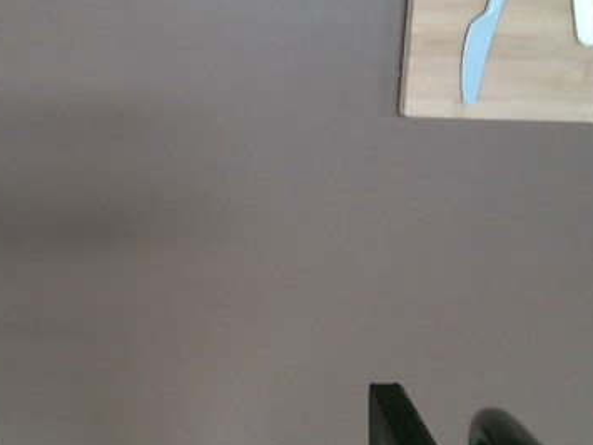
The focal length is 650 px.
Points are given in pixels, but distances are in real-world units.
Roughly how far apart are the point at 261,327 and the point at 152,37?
29.0 cm

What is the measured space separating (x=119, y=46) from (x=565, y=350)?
0.53m

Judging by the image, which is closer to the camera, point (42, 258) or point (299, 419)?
point (42, 258)

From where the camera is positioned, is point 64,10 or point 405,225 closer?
point 64,10

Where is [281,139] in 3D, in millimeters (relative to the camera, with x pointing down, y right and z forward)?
(-75, -14, 584)

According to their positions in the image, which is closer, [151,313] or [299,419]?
[151,313]

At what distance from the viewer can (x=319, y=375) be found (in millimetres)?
660

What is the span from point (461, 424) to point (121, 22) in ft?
1.70

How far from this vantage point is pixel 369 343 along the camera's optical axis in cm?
65.7

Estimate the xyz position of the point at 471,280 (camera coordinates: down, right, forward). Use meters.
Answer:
(0.054, 0.167, 0.653)

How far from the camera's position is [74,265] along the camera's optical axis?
0.59 metres

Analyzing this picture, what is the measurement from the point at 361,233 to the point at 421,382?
0.17 m

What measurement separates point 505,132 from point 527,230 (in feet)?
0.32

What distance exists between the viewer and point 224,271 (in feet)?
2.01

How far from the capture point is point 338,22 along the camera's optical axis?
561mm

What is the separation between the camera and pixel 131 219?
1.918ft

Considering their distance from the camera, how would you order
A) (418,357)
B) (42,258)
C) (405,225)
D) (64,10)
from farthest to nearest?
(418,357) > (405,225) > (42,258) > (64,10)

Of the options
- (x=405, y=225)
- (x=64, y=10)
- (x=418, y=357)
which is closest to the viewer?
(x=64, y=10)

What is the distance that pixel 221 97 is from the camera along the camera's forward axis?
56.5cm

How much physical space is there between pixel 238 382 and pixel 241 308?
0.255ft

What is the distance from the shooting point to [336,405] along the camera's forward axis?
0.67 meters

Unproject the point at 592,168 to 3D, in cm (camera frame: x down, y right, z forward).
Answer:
(-5.3, 27.5, 63.7)

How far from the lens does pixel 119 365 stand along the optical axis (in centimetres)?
62.5
